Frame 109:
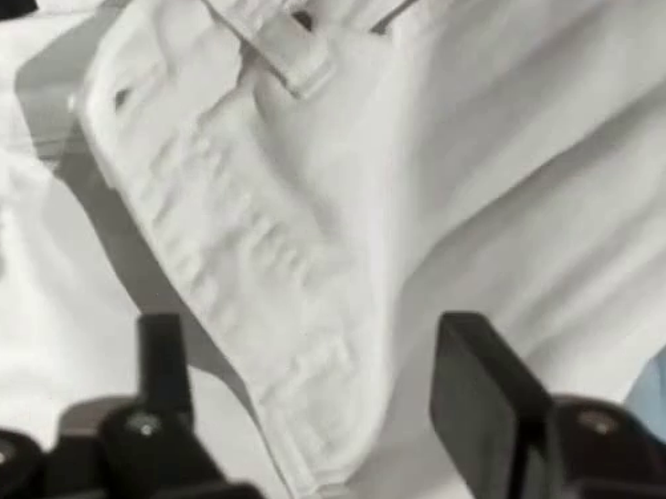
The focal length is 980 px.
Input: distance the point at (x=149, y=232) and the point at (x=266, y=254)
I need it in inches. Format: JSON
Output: {"estimate_in": 1.6}
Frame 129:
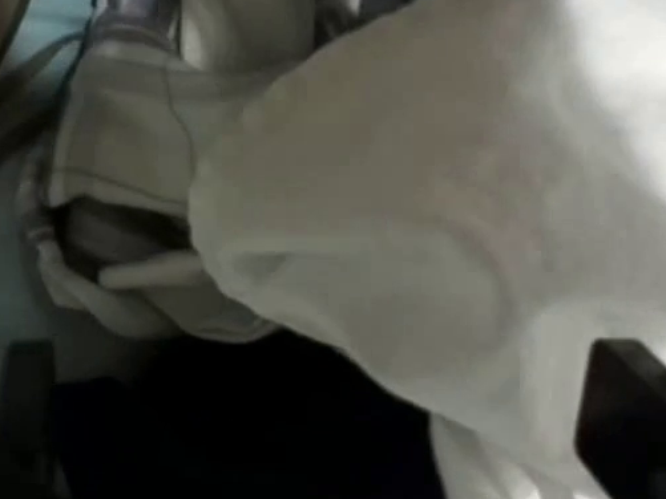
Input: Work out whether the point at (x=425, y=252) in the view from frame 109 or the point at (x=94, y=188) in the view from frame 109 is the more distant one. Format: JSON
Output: {"estimate": "point at (x=425, y=252) in the view from frame 109"}
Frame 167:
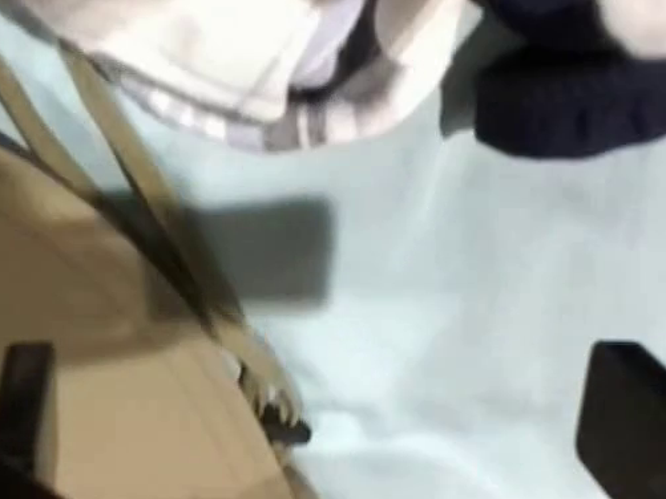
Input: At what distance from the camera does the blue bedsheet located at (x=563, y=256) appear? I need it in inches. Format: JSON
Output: {"estimate_in": 10.8}
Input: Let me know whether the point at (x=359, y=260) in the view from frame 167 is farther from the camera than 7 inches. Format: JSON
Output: {"estimate": true}
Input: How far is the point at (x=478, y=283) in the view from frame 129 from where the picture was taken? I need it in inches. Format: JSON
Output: {"estimate_in": 7.6}
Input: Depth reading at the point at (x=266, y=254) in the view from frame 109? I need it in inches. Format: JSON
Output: {"estimate_in": 12.5}
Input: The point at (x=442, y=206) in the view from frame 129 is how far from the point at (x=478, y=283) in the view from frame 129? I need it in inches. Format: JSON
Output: {"estimate_in": 0.6}
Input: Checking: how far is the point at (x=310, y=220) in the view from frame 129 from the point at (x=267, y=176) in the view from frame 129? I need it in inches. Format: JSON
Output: {"estimate_in": 0.7}
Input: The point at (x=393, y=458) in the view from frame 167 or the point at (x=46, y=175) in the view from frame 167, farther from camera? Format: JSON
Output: {"estimate": "point at (x=393, y=458) in the view from frame 167"}
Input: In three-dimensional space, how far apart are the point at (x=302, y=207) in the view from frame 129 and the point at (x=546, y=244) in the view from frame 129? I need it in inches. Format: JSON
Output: {"estimate_in": 1.9}
